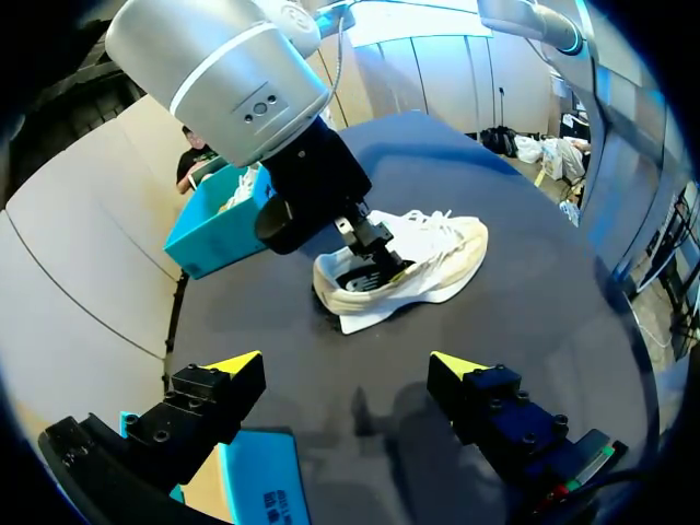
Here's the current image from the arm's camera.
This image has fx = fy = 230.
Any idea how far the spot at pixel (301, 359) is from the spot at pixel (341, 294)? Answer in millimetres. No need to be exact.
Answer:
Approximately 138 millimetres
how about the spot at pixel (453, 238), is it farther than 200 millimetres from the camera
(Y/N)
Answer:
Y
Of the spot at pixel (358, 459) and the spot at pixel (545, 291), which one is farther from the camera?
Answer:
The spot at pixel (545, 291)
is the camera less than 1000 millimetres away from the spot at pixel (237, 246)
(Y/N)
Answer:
Y
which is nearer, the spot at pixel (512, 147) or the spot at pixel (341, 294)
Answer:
The spot at pixel (341, 294)
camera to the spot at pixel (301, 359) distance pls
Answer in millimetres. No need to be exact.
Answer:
Approximately 340 millimetres
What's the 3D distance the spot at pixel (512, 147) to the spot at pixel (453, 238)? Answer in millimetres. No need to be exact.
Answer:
Approximately 2292 millimetres
